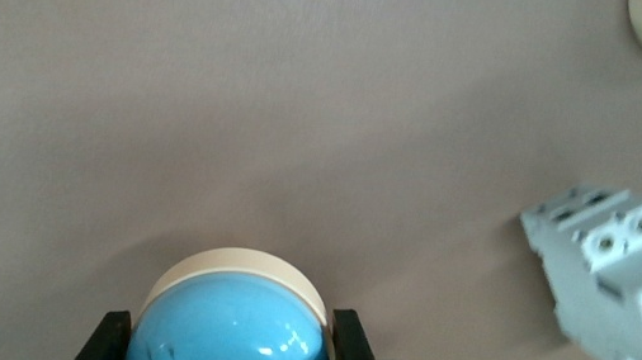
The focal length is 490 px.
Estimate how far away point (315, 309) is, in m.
0.139
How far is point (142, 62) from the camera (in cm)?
21.4
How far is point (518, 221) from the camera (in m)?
0.243
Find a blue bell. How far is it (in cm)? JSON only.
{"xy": [229, 359], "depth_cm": 12.0}
